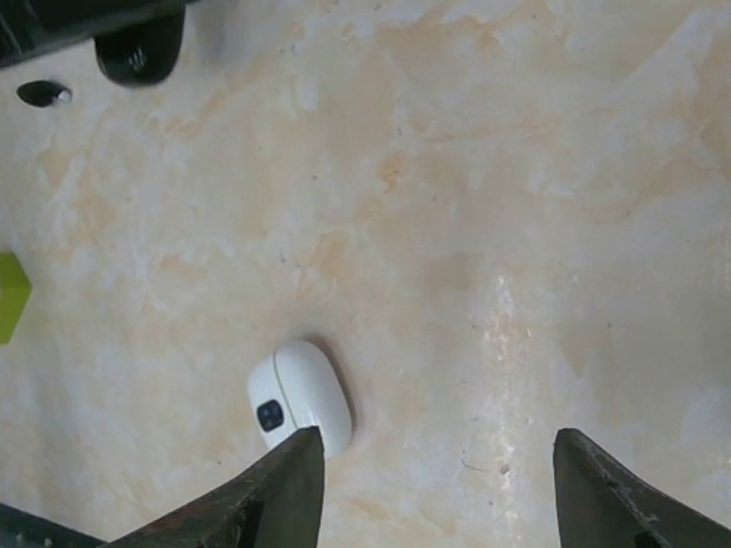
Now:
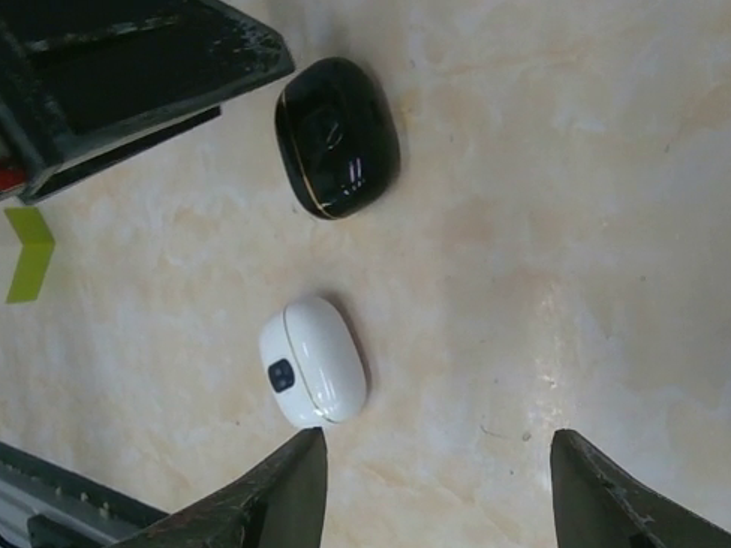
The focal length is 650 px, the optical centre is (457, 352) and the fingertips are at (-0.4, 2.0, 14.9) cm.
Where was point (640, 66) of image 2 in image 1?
[603, 142]
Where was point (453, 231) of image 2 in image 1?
[436, 281]
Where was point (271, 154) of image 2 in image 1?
[261, 208]
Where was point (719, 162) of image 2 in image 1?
[673, 225]
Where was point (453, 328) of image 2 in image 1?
[436, 370]
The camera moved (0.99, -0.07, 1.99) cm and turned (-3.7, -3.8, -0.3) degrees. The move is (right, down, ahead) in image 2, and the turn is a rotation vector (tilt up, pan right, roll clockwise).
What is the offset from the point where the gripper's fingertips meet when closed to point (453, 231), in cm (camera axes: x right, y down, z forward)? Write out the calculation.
Match in image 1: (436, 281)
Lens distortion: small
Without the rotation = (436, 281) rotated by (3.7, 3.8, 0.3) degrees = (480, 238)
Parallax in x = 480 - 453 = 27 px
Pixels from centre = 480 - 457 = 23 px
Depth = (focal length × move right - pixels from centre × move ahead) / parallax = (650 × 0.99 - 23 × 1.99) / 27 = (643.5 - 45.77) / 27 = 597.73 / 27 = 22.1 cm
Right of the camera = (x - centre x) × depth / focal length = (453 - 457) × 22.1 / 650 = -0.1 cm
Down from the camera = (y - centre y) × depth / focal length = (231 - 352) × 22.1 / 650 = -4.1 cm
Offset = (right, down, depth) - fingertips = (-0.1, -4.1, 22.1) - (-0.4, 2.0, 14.9) = (0.3, -6.1, 7.2) cm
Between the fingers? no
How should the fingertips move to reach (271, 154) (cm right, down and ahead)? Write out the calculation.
Match in image 1: (261, 208)
Lens distortion: small
Without the rotation = (261, 208) rotated by (3.7, 3.8, 0.3) degrees = (305, 165)
Parallax in x = 305 - 271 = 34 px
Pixels from centre = 305 - 457 = -152 px
Depth = (focal length × move right - pixels from centre × move ahead) / parallax = (650 × 0.99 - (-152) × 1.99) / 34 = (643.5 - (-302.48)) / 34 = 945.98 / 34 = 27.8 cm
Right of the camera = (x - centre x) × depth / focal length = (271 - 457) × 27.8 / 650 = -8.0 cm
Down from the camera = (y - centre y) × depth / focal length = (154 - 352) × 27.8 / 650 = -8.5 cm
Offset = (right, down, depth) - fingertips = (-8.0, -8.5, 27.8) - (-0.4, 2.0, 14.9) = (-7.6, -10.5, 12.9) cm
Between the fingers? no
